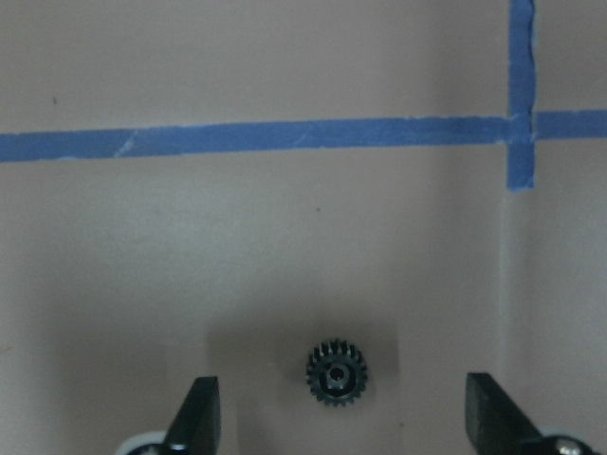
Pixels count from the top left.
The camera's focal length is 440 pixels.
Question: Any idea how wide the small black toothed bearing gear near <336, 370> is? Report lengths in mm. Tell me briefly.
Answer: The breadth of the small black toothed bearing gear near <336, 370> is about 22 mm.

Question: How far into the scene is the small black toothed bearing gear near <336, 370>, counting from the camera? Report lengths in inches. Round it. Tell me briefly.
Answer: The camera is separated from the small black toothed bearing gear near <336, 370> by 6 in.

